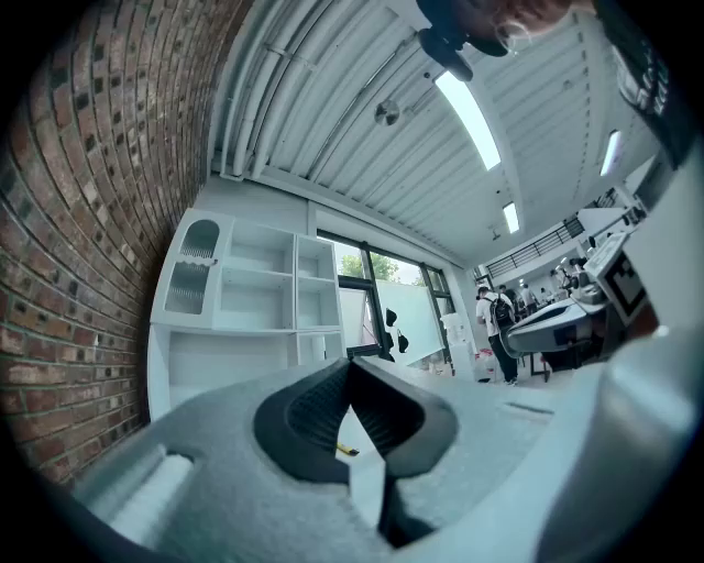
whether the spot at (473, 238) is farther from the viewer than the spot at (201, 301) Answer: yep
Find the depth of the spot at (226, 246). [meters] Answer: 0.75
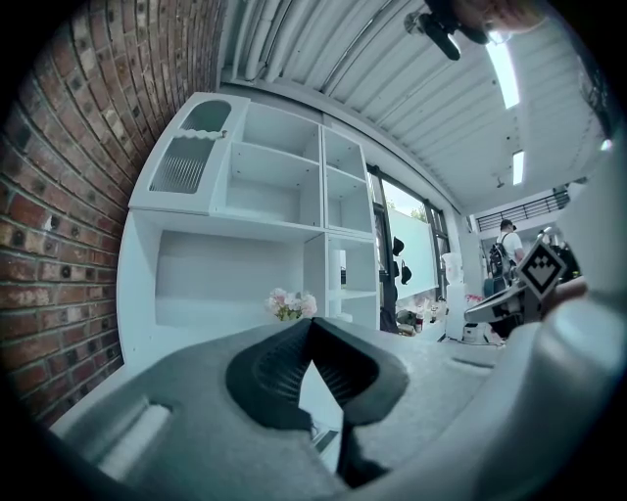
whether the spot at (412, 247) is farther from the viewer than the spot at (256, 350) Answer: yep
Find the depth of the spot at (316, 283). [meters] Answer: 0.59
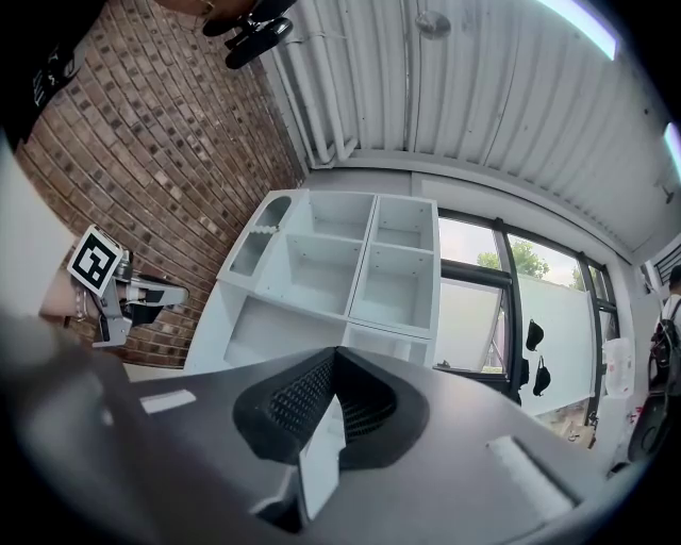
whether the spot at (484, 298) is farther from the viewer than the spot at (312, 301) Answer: yep
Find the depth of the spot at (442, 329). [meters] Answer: 1.12
